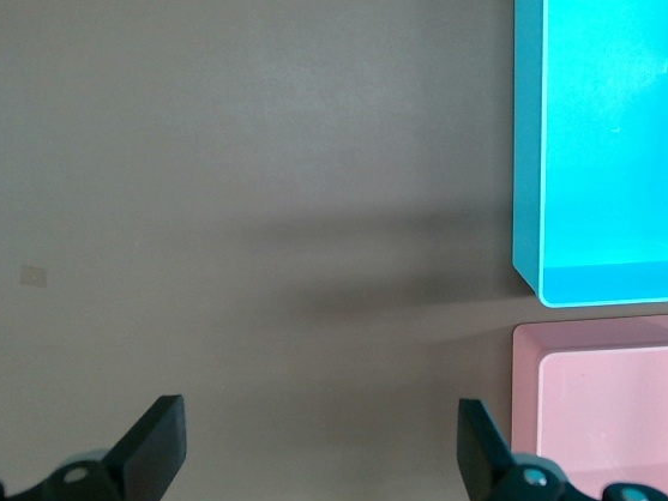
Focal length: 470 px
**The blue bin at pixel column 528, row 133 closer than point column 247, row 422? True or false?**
true

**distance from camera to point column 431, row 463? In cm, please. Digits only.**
58.1

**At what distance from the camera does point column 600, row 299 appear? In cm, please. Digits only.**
45.6

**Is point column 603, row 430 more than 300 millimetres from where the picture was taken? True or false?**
true

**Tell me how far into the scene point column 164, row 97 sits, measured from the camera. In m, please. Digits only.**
0.499

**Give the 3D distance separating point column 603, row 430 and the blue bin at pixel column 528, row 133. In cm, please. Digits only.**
39.0

